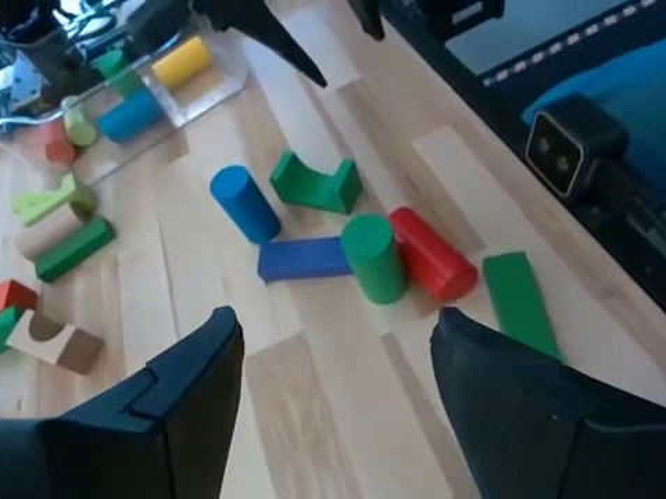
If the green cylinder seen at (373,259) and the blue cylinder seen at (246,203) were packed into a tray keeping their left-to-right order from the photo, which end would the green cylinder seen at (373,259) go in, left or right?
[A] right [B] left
A
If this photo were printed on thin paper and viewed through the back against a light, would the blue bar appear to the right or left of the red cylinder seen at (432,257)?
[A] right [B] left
A
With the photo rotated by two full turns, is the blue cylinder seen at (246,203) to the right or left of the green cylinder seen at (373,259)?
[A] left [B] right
A
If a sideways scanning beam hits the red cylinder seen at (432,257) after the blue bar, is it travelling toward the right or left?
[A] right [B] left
A
